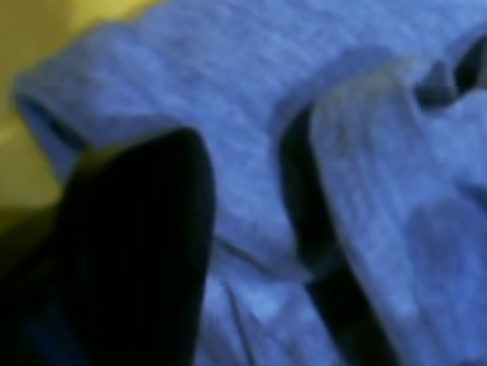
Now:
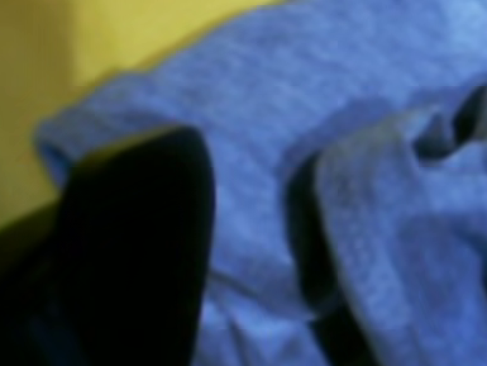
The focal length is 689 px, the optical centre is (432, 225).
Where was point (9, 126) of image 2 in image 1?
out of view
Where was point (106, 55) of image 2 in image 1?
[89, 8]
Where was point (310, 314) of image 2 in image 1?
[307, 275]
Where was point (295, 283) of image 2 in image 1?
[291, 243]
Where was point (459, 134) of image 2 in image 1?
[462, 83]
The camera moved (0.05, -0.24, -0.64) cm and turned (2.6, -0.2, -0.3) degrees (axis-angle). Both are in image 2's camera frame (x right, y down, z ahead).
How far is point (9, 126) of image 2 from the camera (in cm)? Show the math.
Match in image 1: out of view, so can't triangulate
Estimated depth ≈ 14.9 cm
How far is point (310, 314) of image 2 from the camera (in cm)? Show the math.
Match in image 1: (307, 275)
Lens distortion: small
With the camera's turn undone = (307, 275) rotated by (-2.6, 0.2, 0.3) degrees = (309, 306)
Shift in y = 306 - 314 = -8 px, too small to triangulate
Estimated depth ≈ 15.2 cm
